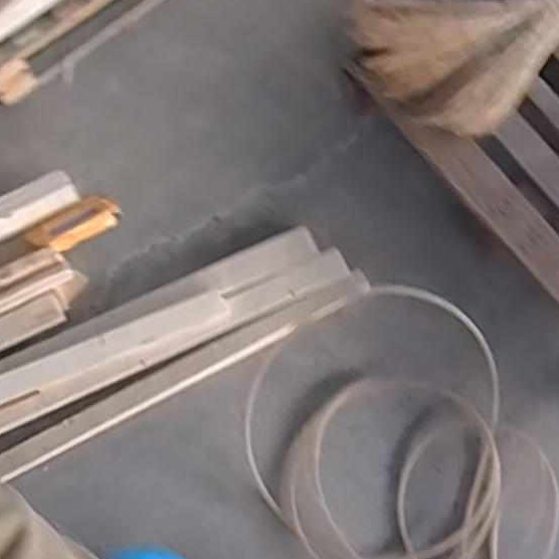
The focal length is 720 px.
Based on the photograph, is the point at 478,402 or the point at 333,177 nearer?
the point at 478,402

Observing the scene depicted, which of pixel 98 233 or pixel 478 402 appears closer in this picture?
pixel 478 402

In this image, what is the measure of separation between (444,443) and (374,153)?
2.015 feet

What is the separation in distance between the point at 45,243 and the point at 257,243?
405 millimetres

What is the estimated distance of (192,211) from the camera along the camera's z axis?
1490 millimetres

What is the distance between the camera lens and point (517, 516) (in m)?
1.198

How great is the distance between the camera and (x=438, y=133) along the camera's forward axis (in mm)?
1402

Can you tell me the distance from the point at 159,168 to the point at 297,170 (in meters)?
0.282

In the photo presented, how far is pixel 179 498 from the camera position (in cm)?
127.9

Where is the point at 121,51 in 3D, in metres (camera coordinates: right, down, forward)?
(-0.332, -0.479, 1.608)

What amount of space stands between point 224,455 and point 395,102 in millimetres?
749

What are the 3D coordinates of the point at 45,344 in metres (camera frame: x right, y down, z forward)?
(-0.419, 0.119, 1.331)

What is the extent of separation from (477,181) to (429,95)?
19.6 centimetres

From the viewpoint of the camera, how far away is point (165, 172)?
152.2cm

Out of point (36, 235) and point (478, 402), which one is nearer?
point (478, 402)

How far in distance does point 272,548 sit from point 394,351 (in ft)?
1.387

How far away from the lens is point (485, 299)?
1396 mm

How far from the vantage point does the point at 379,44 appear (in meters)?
1.434

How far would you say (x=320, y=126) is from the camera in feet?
5.051

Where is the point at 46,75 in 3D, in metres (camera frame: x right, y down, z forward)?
(-0.481, -0.420, 1.589)

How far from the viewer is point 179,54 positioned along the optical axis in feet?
5.229
